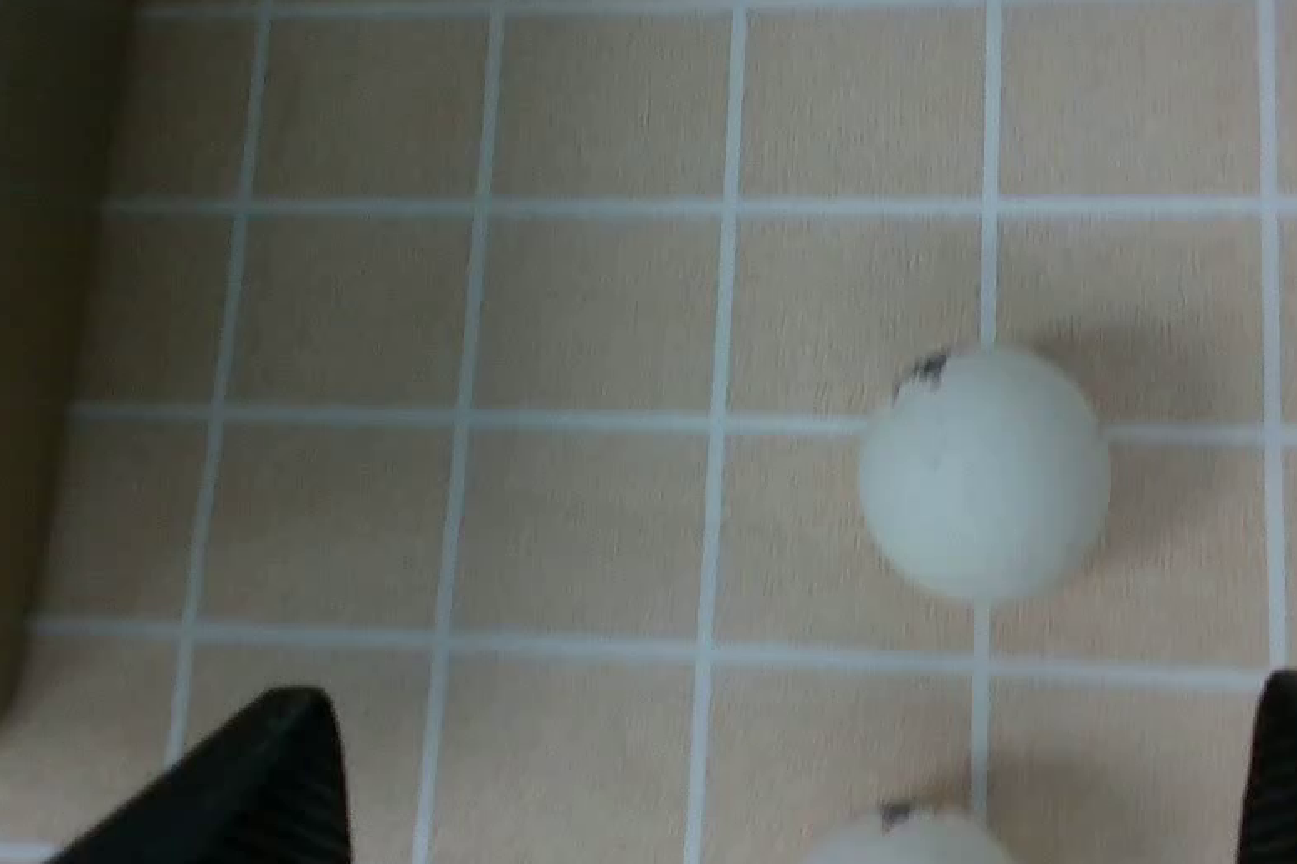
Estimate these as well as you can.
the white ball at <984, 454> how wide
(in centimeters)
Close to 3.8 cm.
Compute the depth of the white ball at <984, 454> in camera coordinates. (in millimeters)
Roughly 227 mm from the viewpoint.
